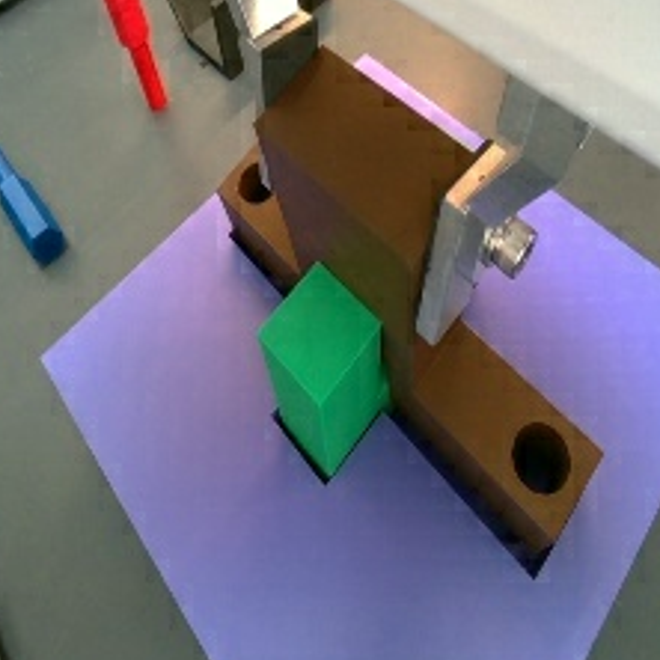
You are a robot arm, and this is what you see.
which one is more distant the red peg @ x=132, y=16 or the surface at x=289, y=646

The red peg @ x=132, y=16 lies farther out.

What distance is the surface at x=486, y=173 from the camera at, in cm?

11.2cm.

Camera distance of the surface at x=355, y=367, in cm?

Around 15.6cm.

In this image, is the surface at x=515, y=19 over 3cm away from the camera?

yes

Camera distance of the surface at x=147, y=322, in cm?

22.4cm or so.

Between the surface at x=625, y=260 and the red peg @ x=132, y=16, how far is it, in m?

About 0.324m, straight-line.

